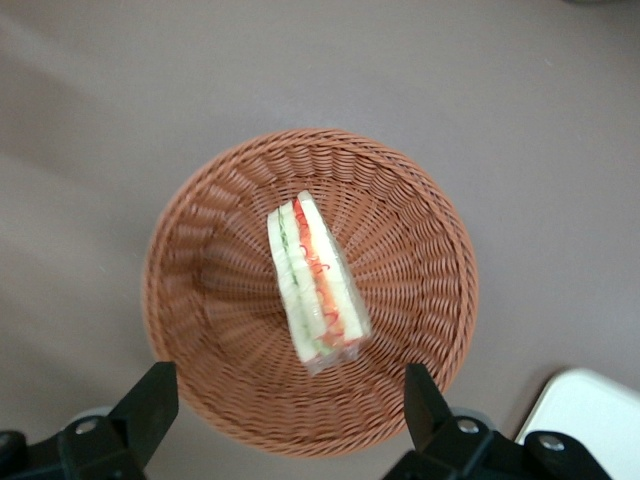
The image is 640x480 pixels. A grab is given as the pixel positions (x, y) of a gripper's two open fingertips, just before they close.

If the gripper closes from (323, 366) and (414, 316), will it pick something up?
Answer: No

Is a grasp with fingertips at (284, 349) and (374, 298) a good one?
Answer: Yes

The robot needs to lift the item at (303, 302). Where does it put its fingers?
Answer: [[268, 321], [365, 269]]

